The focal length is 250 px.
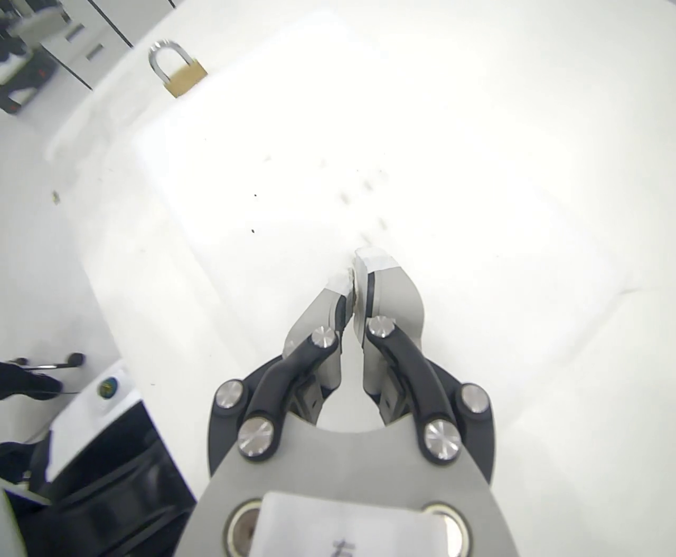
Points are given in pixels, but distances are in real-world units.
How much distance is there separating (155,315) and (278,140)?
0.626ft

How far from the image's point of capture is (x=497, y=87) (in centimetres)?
19.7

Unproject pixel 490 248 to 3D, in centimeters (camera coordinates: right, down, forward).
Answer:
(10.1, -0.9, 16.3)

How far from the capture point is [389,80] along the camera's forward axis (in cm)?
22.2

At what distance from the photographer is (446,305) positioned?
0.16 meters

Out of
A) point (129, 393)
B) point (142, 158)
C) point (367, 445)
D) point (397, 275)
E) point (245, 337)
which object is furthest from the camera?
point (129, 393)

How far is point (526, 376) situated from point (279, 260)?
17.7cm

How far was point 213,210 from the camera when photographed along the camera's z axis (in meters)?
0.23

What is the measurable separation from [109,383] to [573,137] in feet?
2.69

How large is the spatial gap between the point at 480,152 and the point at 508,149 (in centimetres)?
2.0

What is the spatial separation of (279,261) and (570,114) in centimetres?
24.6

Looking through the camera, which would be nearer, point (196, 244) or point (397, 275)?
point (397, 275)

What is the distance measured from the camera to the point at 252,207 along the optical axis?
0.21 metres

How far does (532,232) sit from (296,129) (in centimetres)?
20.4

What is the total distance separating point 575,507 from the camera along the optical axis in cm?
11.4

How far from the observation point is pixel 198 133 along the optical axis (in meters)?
0.26

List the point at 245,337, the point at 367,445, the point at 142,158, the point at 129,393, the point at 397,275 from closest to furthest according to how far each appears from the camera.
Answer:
1. the point at 367,445
2. the point at 397,275
3. the point at 245,337
4. the point at 142,158
5. the point at 129,393

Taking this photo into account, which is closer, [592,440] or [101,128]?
[592,440]

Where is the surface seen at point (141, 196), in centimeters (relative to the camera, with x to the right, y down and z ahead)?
(-21.0, -7.0, 26.3)

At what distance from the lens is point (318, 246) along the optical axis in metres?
0.19

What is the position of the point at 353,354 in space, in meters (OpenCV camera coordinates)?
(0.011, 0.060, 0.165)

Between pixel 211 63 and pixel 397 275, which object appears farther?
pixel 211 63

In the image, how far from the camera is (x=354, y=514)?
4.4 cm
